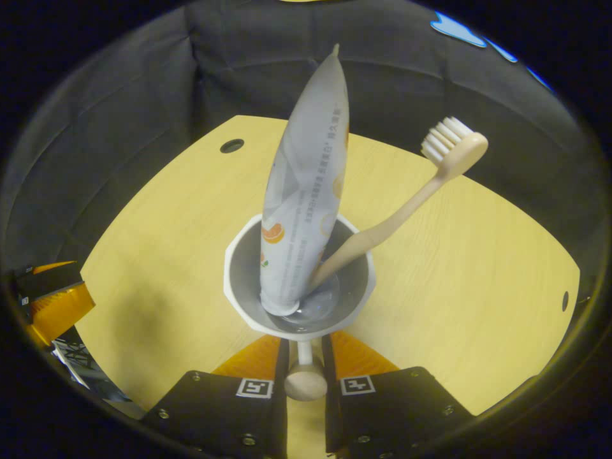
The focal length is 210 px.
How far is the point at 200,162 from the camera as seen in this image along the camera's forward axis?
38.8cm

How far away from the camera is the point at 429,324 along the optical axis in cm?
17.3

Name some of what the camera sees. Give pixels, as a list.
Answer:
- cup (241, 255)

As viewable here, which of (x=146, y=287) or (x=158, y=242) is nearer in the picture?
(x=146, y=287)

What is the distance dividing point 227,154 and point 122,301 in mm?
372

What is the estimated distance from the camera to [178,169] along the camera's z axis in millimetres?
387

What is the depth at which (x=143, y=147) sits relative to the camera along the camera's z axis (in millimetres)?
579

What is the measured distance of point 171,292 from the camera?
22.4 cm

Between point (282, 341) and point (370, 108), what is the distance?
1.864 feet

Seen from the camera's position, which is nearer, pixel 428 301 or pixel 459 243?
pixel 428 301

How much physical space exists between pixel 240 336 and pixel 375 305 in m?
0.150

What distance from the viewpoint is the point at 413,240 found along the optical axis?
0.236m

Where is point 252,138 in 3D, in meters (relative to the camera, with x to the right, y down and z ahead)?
(-0.115, -0.232, 0.417)

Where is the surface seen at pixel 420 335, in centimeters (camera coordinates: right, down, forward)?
(12.2, 12.0, 16.9)

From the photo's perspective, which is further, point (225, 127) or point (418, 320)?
point (225, 127)

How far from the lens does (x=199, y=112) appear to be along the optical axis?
0.642 meters

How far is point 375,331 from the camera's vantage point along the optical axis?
0.182 m

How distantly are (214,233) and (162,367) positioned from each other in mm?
227
